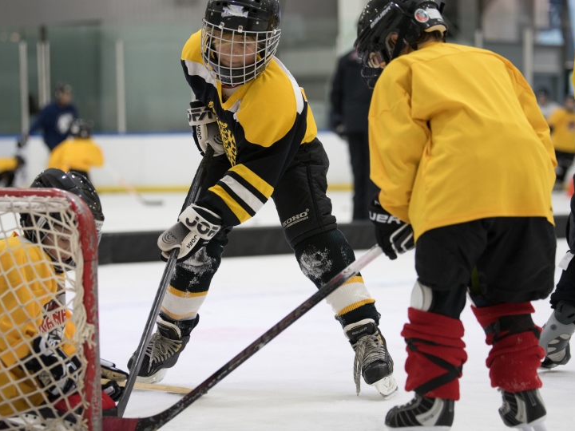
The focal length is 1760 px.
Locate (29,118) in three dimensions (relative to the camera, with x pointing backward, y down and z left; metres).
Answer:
(-20.43, -1.13, 3.00)

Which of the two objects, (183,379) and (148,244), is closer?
(183,379)

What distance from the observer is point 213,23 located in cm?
383

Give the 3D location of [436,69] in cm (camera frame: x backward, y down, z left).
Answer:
(-310, -26, -26)

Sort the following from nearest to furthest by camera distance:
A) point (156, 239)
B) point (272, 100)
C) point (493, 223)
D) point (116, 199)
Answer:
point (493, 223)
point (272, 100)
point (156, 239)
point (116, 199)

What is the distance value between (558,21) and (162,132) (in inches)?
186

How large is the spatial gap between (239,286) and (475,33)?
13.1m

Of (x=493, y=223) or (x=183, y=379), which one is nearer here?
(x=493, y=223)

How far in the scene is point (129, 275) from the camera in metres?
8.07

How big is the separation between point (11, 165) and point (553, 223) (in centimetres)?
1582

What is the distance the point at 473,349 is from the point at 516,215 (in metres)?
2.03

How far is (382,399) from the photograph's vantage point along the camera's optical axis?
13.4 feet

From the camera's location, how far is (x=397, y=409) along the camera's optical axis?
3.17 metres

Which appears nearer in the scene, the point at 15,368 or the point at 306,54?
the point at 15,368

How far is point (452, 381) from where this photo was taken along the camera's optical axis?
3.04m

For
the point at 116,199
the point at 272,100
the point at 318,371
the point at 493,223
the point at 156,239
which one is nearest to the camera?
the point at 493,223

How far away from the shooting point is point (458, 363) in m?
3.05

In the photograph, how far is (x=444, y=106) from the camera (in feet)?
9.98

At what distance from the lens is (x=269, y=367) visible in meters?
4.74

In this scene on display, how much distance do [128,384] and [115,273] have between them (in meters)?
4.64

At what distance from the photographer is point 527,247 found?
3.07 meters

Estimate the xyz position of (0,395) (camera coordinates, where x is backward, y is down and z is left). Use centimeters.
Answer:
(-335, 34, 55)

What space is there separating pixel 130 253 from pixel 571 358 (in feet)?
14.6
